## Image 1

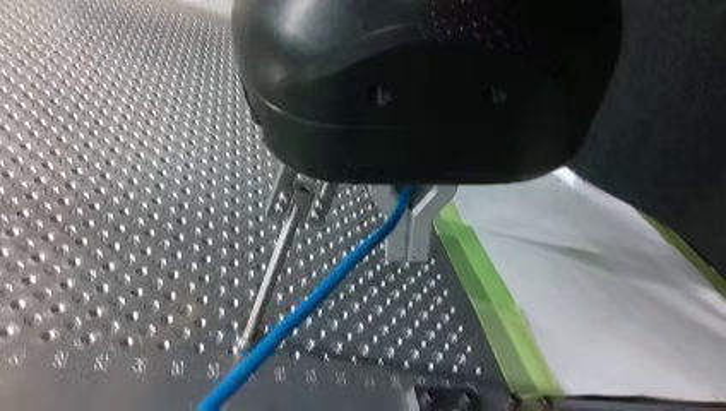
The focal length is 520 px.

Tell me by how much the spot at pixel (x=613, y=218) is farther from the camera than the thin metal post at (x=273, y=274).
approx. 18.1 inches
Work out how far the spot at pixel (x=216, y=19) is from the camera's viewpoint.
approx. 30.8 inches
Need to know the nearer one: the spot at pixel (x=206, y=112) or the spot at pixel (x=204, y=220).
the spot at pixel (x=204, y=220)
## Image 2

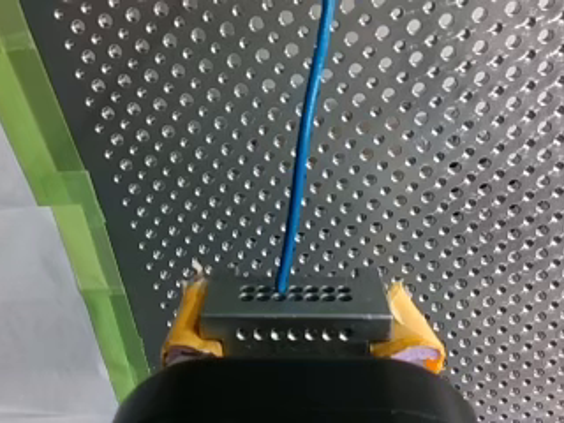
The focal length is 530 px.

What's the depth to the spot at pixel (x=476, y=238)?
approx. 15.9 inches
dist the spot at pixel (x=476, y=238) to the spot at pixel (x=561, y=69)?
approx. 5.1 inches
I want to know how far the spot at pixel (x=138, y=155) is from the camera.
approx. 15.8 inches
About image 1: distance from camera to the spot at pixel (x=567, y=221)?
approx. 26.8 inches
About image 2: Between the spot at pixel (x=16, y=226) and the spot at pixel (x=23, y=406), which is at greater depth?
the spot at pixel (x=23, y=406)
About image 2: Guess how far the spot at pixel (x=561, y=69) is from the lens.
approx. 13.6 inches
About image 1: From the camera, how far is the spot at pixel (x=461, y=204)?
approx. 23.5 inches
